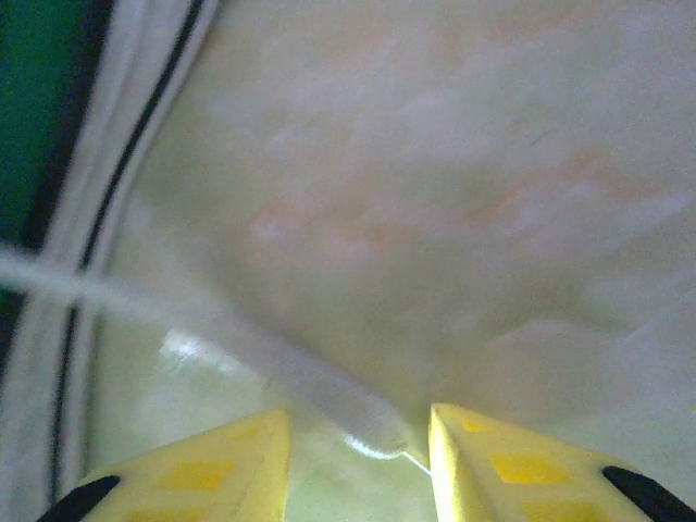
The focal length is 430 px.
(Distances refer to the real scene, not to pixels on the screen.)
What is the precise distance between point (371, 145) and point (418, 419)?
0.061 m

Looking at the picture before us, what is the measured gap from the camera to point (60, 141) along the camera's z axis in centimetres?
9.6

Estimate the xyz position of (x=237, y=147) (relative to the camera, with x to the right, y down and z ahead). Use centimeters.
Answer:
(-2.5, -2.5, 9.3)

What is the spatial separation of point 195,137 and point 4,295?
61mm

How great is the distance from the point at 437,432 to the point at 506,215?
46 millimetres

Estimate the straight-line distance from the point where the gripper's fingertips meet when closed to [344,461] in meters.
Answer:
0.013

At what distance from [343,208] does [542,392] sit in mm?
58

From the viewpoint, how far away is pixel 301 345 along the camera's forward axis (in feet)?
0.318

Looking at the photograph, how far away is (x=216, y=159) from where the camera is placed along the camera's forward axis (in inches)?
3.71

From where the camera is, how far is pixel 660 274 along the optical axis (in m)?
0.083

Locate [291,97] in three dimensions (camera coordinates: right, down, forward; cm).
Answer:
(-1.3, -3.5, 8.9)

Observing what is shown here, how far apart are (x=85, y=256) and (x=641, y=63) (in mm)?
127

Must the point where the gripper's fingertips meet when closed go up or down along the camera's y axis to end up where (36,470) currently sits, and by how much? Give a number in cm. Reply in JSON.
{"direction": "down", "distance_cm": 2.0}

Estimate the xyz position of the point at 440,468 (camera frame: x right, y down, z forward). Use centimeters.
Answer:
(1.8, 4.1, 8.3)

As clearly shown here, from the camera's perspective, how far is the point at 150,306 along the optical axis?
102 mm

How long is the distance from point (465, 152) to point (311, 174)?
0.032 metres

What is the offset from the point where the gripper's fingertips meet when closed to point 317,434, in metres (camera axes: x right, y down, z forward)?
(-0.010, 0.004, 0.007)

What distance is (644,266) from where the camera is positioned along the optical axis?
0.083 metres

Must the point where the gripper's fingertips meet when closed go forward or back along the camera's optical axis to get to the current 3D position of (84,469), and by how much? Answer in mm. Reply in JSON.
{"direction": "forward", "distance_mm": 20}

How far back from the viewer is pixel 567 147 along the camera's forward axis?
0.082 meters

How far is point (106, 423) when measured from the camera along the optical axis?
0.109 meters

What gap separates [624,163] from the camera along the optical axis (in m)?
0.081
